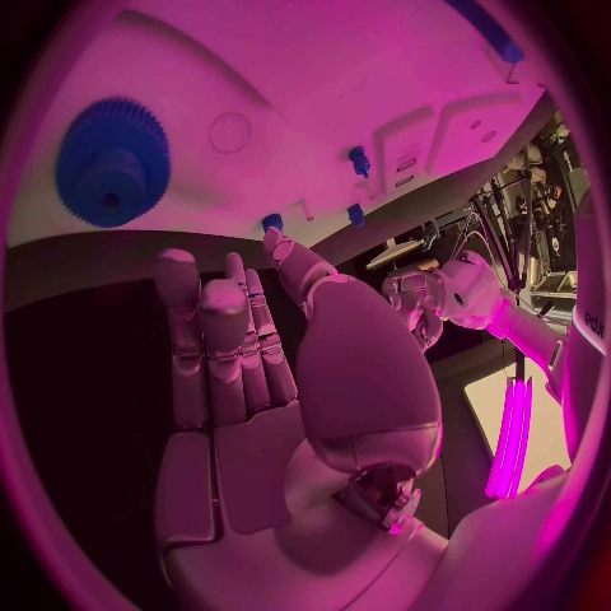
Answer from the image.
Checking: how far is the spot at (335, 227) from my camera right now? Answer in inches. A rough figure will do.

Close to 11 inches.

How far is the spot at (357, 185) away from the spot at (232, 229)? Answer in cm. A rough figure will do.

Approximately 14 centimeters.

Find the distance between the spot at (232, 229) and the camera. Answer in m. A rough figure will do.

0.16 meters from the camera.

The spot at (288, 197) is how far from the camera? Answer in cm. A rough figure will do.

It's 15 centimeters away.

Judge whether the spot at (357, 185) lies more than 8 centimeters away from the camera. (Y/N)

Y

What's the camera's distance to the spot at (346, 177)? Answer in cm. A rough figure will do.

15 centimeters or so.

